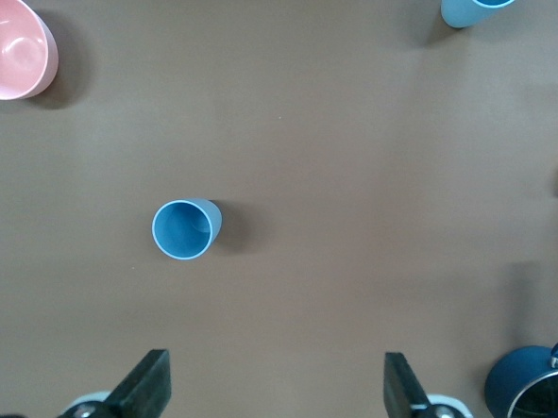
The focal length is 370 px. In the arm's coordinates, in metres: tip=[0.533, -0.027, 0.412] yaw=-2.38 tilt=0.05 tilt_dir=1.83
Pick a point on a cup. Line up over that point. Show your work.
Cup: at (185, 226)
Going straight down, the gripper lands at: (301, 223)
Offset right in the picture ≈ -0.176 m
Offset up in the picture ≈ 0.001 m
Picture right, in the arm's axes = (cos(yaw), sin(yaw)) = (cos(-2.38), sin(-2.38)) = (-0.724, -0.690)
Picture up, in the arm's axes = (-sin(yaw), cos(yaw)) = (0.690, -0.724)
Move = offset right × picture right + offset up × picture up = -0.176 × (-0.724, -0.690) + 0.001 × (0.690, -0.724) = (0.128, 0.121) m
Goal = tip + move = (0.533, -0.027) + (0.128, 0.121) = (0.661, 0.094) m
Length of the move = √(0.128² + 0.121²) = 0.176 m
Already lined up (within 0.02 m)? 0.176 ≥ 0.02, so no
